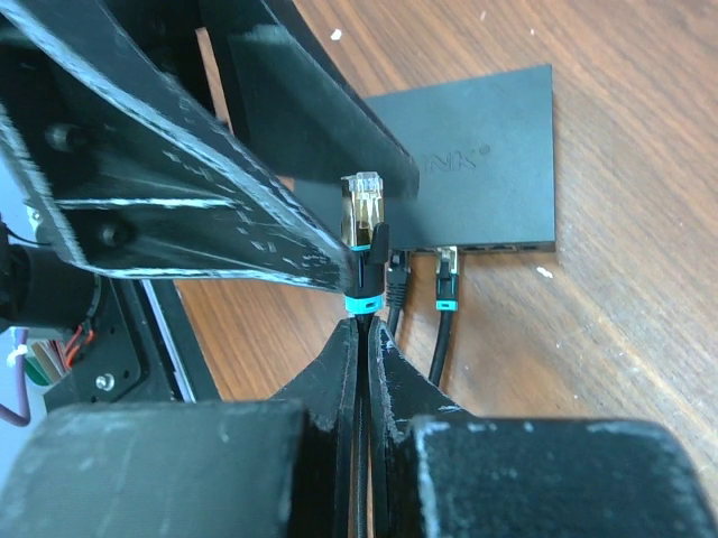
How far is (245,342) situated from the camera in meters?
0.314

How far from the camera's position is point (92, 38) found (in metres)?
0.093

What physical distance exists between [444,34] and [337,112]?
193mm

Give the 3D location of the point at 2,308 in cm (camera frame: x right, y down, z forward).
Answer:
(-24.4, 2.2, 29.1)

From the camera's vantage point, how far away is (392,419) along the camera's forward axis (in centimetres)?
7.3

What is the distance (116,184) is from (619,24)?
27.6 centimetres

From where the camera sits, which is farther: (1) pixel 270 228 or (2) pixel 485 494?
(1) pixel 270 228

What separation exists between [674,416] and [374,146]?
0.192 metres

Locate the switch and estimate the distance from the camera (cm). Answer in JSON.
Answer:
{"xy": [482, 135], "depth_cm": 24.4}

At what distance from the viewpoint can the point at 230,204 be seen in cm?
11.4

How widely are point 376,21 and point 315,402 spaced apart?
31.2cm

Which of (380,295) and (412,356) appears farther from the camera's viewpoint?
(412,356)

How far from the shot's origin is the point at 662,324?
21.7cm

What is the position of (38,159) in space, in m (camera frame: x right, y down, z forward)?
(-0.081, -0.029, 0.108)

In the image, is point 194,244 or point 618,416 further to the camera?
point 618,416

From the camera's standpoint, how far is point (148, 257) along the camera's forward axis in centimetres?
13.0

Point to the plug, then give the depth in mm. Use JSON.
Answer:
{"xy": [361, 214], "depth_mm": 134}

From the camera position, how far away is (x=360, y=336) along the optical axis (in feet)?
0.439

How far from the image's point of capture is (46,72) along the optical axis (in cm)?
10.4
